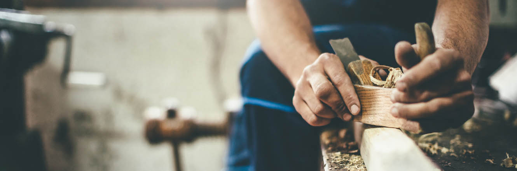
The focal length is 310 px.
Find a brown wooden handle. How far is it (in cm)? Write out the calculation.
Position in the image: (424, 40)
Edge pixels: (421, 23), (426, 56)
Span in pixels = √((426 − 421)² + (56 − 23)²) = 33 px
Physical span ≈ 4.5 cm
Depth = focal length × physical span / span in pixels = 310 × 4.5 / 33 = 42.3 cm
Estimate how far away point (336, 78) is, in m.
0.53
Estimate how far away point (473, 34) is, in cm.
61.2
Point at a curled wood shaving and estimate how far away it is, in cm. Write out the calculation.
Position in the image: (388, 79)
Edge pixels: (369, 76), (402, 75)
Span in pixels = √((402 − 369)² + (76 − 75)²) = 33 px
Physical span ≈ 5.2 cm
Depth = focal length × physical span / span in pixels = 310 × 5.2 / 33 = 48.8 cm
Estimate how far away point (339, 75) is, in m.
0.53
